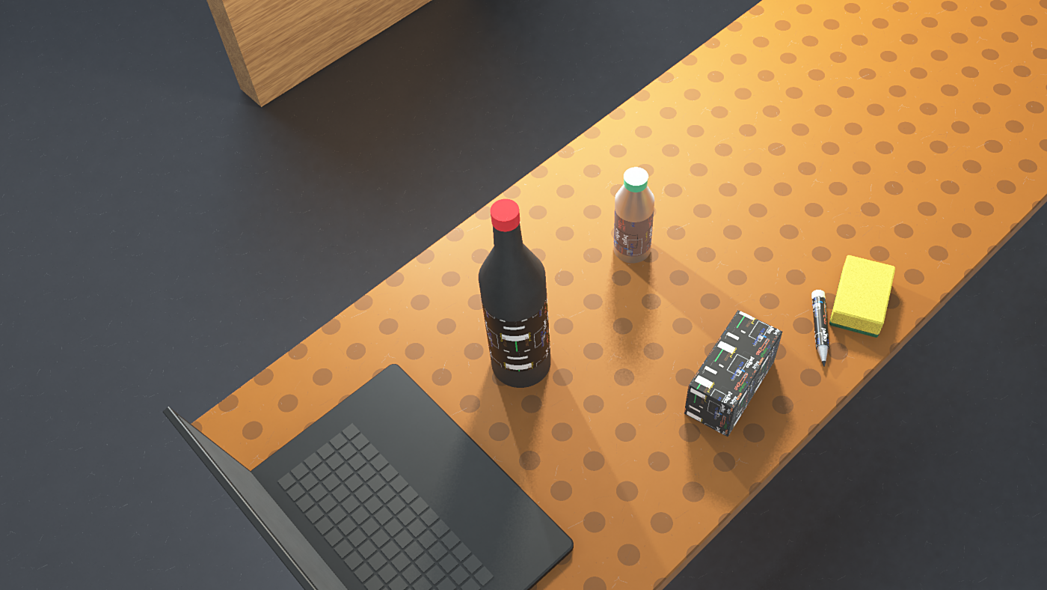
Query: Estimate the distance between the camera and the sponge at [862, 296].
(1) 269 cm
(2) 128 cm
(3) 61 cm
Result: (2) 128 cm
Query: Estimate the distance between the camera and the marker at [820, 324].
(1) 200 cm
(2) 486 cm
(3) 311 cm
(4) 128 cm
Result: (4) 128 cm
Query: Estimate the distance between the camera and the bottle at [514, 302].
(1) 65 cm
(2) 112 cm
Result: (2) 112 cm
